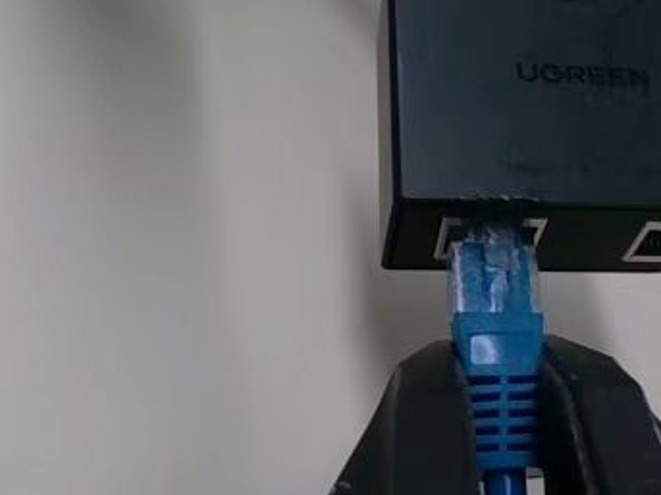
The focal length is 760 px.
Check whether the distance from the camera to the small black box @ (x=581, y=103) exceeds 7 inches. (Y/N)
N
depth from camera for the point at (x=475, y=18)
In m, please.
The depth is 0.109 metres.
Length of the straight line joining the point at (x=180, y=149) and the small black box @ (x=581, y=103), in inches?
Best guess: 3.5 inches.
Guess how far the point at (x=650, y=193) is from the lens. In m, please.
The camera is 0.094 metres from the point at (x=650, y=193).
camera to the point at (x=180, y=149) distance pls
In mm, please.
Around 162 millimetres.
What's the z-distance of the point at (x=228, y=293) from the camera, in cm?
Depth: 14.6 centimetres.
